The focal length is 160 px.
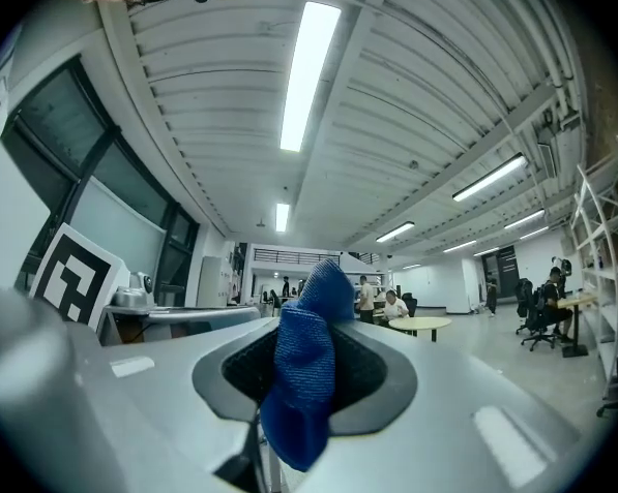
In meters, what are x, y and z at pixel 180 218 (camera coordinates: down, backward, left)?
(-0.538, -2.533, 2.542)

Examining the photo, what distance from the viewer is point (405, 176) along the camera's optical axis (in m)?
1.938

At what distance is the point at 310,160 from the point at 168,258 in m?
2.879

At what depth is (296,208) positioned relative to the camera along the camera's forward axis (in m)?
2.630

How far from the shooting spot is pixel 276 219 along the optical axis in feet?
8.839

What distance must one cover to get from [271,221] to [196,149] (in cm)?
227.1

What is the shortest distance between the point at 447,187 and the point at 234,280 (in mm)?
5525

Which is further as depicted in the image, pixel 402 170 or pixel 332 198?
pixel 332 198

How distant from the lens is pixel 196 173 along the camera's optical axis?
194.1cm

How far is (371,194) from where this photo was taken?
8.118 feet

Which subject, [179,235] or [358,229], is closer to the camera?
[179,235]

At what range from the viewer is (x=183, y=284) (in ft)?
8.586

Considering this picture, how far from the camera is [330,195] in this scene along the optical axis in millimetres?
2576

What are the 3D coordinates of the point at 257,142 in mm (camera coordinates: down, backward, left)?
(-1203, -1532, 601)

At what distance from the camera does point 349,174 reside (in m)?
2.037

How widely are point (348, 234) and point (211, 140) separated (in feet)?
12.358

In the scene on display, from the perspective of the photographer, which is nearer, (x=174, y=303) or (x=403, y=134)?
(x=403, y=134)
